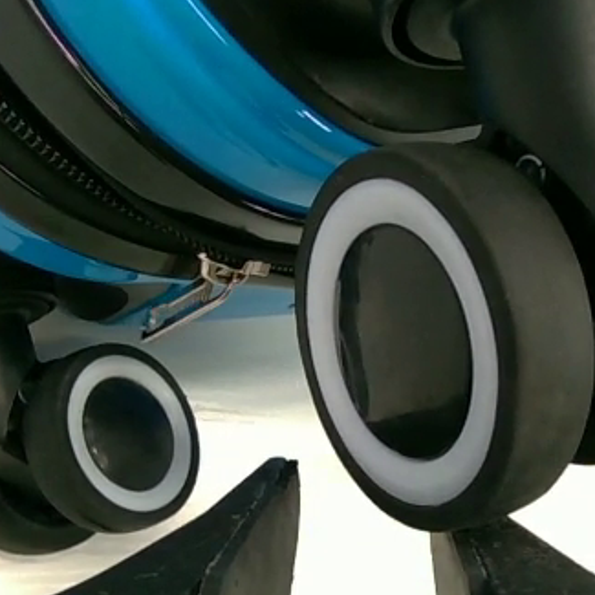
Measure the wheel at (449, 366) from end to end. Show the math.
Actual size ≈ 5.1 cm
Edges: (423, 145), (468, 525)
Size in pixels = √((468 − 423)² + (525 − 145)²) = 383 px
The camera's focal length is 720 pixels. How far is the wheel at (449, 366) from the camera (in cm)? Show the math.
Distance = focal length × actual size / size in pixels = 720 × 5.1 / 383 = 9.6 cm
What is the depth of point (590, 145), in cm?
8.7
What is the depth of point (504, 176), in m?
0.090
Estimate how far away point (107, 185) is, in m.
0.140
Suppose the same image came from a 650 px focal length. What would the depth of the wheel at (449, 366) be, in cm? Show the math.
Distance = focal length × actual size / size in pixels = 650 × 5.1 / 383 = 8.7 cm
